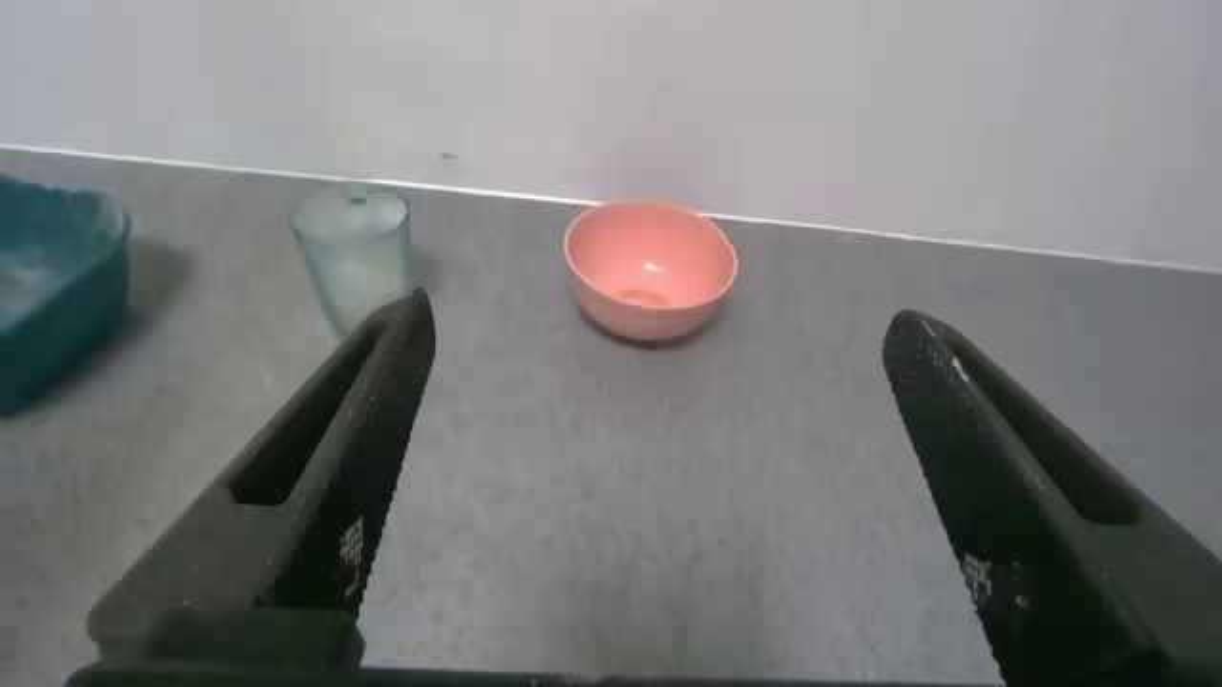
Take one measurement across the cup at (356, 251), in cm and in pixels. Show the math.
True size: about 7.8 cm
Endpoints: (309, 270), (409, 231)
Size in pixels = sqrt((409 - 309)^2 + (270 - 231)^2) = 107 px
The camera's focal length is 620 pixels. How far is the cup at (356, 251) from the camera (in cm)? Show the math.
Distance = focal length * true size / size in pixels = 620 * 7.8 / 107 = 45.2 cm
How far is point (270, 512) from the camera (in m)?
0.073
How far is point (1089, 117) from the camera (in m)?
0.610
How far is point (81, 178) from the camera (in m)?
0.638
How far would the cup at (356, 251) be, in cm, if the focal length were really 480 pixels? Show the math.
Distance = focal length * true size / size in pixels = 480 * 7.8 / 107 = 35.0 cm
